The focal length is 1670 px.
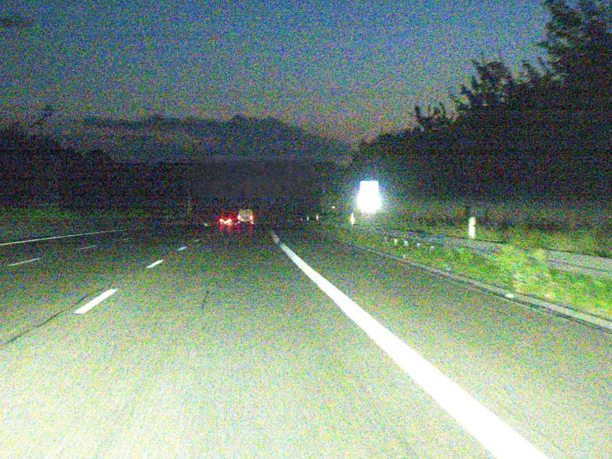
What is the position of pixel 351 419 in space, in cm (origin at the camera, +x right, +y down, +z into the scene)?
(33, 137, 1208)

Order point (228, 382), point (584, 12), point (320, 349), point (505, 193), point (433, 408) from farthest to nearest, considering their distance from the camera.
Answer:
1. point (505, 193)
2. point (584, 12)
3. point (320, 349)
4. point (228, 382)
5. point (433, 408)

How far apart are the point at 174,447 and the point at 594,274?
675 inches

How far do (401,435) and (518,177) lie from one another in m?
40.0

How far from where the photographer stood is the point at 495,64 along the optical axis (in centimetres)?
6051

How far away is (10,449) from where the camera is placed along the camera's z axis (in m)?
10.2

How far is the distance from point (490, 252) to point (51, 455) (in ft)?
92.7

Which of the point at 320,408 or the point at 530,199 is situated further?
the point at 530,199

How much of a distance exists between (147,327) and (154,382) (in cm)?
628

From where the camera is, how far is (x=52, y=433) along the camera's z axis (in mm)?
10928

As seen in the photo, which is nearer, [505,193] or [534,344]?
[534,344]

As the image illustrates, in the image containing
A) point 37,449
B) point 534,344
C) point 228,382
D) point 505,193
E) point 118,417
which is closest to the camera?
point 37,449

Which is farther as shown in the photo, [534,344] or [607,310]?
[607,310]

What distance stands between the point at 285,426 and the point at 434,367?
455 centimetres

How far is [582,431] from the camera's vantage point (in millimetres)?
11562

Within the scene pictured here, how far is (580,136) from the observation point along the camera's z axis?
1613 inches

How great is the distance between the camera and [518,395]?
13.7 metres

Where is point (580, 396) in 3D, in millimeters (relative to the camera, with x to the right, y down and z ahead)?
(2226, 1350, 13667)

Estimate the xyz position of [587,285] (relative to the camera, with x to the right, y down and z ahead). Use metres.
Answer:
(4.24, 0.84, 25.29)

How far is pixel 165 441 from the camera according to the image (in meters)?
10.6

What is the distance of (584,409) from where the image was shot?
12.8 metres

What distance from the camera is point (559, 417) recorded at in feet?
40.4

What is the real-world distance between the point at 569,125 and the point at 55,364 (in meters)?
28.7
